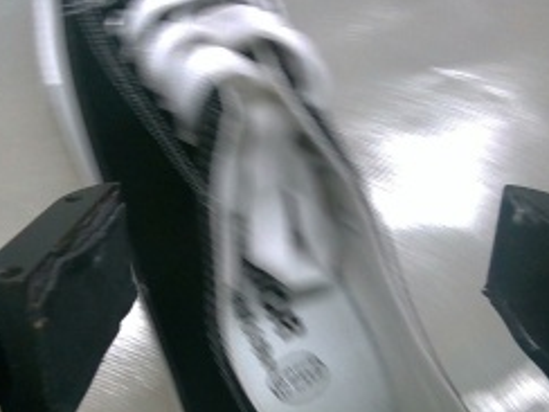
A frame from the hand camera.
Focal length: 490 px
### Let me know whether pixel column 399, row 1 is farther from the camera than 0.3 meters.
Yes.

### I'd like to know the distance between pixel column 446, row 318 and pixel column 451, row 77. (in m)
0.223

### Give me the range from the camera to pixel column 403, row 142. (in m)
0.424

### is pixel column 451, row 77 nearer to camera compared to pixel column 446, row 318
No.

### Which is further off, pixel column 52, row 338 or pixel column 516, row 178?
pixel column 516, row 178

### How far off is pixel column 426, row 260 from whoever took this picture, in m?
0.392

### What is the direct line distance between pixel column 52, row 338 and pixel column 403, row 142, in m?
0.388

